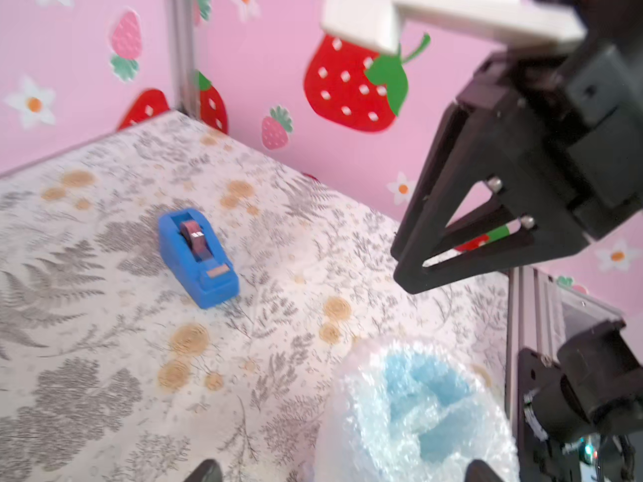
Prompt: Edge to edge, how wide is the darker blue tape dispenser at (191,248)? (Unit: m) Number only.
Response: 0.061

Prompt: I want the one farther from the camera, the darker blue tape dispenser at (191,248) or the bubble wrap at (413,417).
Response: darker blue tape dispenser

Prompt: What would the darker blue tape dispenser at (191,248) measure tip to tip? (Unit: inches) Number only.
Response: 4.5

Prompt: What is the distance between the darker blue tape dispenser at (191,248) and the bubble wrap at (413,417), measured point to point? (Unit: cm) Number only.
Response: 30.2

